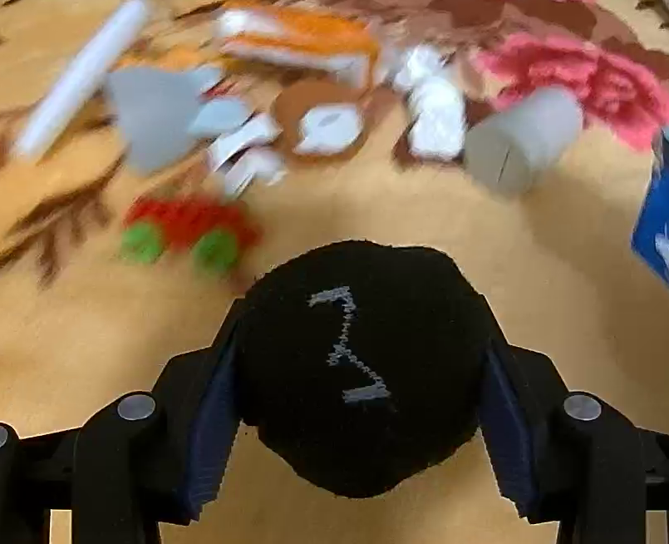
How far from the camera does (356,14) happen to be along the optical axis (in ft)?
1.40

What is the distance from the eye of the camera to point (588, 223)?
27.1cm

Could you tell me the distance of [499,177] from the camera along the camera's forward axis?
0.939 ft

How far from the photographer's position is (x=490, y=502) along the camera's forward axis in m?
0.16

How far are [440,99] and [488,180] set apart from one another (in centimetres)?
6.0

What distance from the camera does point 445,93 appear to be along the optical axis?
0.30 m

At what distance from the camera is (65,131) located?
28.3cm

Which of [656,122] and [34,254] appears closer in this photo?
[34,254]

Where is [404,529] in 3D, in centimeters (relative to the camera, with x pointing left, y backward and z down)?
(-2.2, -15.5, 8.7)

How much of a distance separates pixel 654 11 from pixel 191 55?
596mm

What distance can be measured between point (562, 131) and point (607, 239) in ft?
0.24

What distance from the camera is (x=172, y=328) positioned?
0.20 m

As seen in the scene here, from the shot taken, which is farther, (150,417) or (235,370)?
(235,370)

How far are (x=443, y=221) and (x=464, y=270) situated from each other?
43 mm

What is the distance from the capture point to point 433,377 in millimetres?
93

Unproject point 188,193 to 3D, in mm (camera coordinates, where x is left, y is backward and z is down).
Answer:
(81, -272, -42)

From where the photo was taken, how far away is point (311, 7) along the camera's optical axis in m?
0.42

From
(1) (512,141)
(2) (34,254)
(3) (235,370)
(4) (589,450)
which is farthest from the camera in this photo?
(1) (512,141)

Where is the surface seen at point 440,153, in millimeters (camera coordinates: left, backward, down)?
(-65, -305, -72)

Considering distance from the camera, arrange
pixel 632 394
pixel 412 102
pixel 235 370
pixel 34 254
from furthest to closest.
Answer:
pixel 412 102 > pixel 34 254 > pixel 632 394 > pixel 235 370
